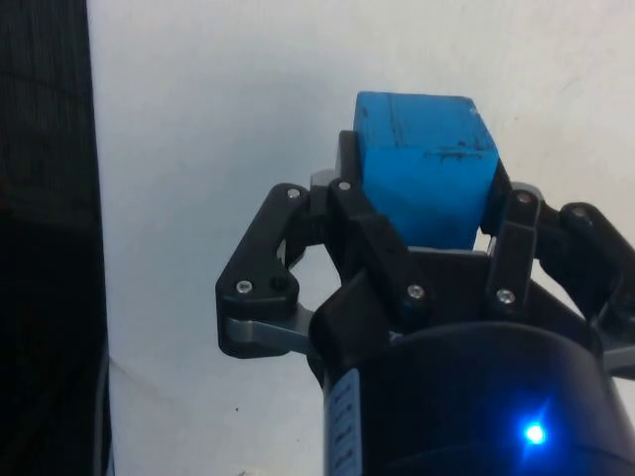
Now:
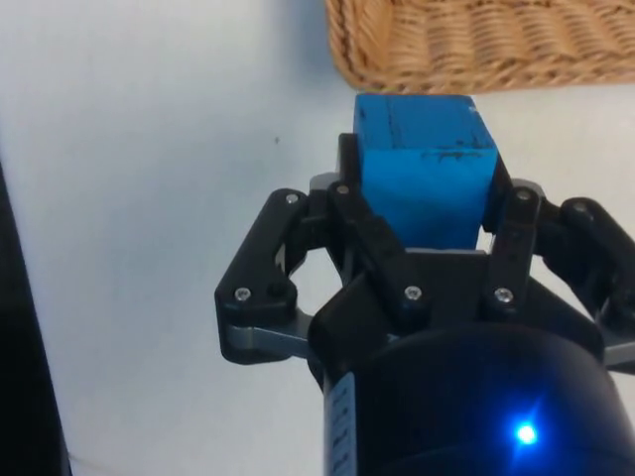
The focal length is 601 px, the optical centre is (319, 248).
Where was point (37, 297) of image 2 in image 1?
[101, 124]
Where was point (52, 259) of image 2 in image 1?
[122, 78]
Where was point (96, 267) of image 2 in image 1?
[168, 95]
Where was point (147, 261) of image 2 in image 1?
[223, 94]
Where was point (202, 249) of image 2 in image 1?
[286, 87]
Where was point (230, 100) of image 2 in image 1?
out of view
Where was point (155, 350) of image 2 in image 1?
[217, 209]
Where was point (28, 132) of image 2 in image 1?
out of view
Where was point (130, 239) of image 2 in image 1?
[209, 63]
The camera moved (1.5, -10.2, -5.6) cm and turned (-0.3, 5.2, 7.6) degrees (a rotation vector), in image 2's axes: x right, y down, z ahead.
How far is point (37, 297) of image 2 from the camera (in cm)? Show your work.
Same point in image 1: (101, 124)
Lens distortion: small
Corrected for the turn = (101, 124) rotated by (0.3, -5.2, -7.6) degrees = (21, 151)
Parallax in y = 151 − 297 = -146 px
Pixels from centre = 151 − 248 = -97 px
Depth = (focal length × move down − pixels from centre × move ahead) / parallax = (601 × (-10.2) − (-97) × (-5.6)) / (-146) = (-6130.2 − 543.2) / (-146) = -6673.4 / (-146) = 45.7 cm
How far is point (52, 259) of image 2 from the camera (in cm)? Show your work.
Same point in image 1: (122, 78)
Lens distortion: small
Corrected for the turn = (122, 78) rotated by (0.3, -5.2, -7.6) degrees = (37, 101)
Parallax in y = 101 − 259 = -158 px
Pixels from centre = 101 − 248 = -147 px
Depth = (focal length × move down − pixels from centre × move ahead) / parallax = (601 × (-10.2) − (-147) × (-5.6)) / (-158) = (-6130.2 − 823.2) / (-158) = -6953.4 / (-158) = 44.0 cm
